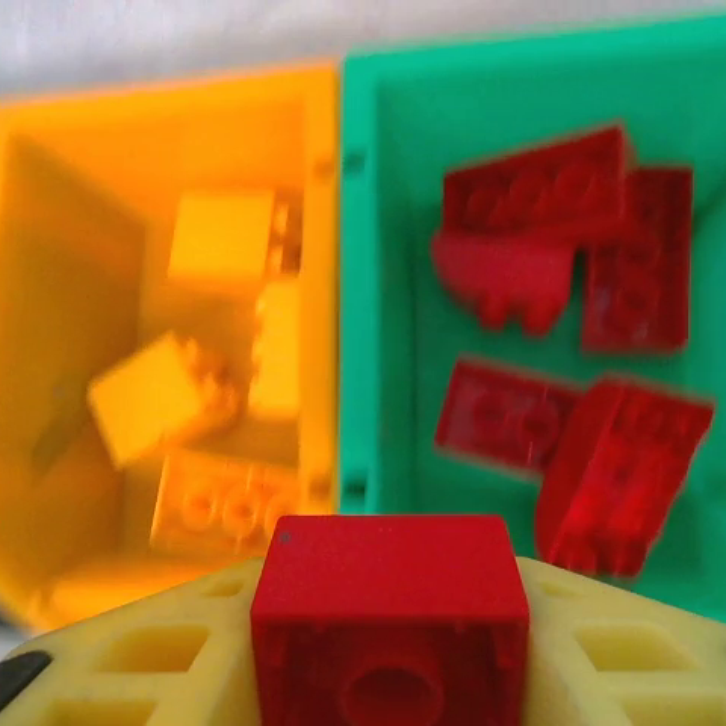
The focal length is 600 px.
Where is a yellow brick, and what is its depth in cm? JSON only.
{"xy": [165, 394], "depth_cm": 21.3}
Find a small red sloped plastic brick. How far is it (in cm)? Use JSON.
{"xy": [390, 619], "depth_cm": 6.7}
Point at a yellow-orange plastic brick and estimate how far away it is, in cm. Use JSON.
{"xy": [223, 505], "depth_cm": 21.3}
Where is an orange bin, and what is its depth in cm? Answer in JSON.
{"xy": [91, 182], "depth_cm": 22.1}
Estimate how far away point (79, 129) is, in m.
0.19
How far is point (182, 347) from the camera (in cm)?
21.8
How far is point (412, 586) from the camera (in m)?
0.07
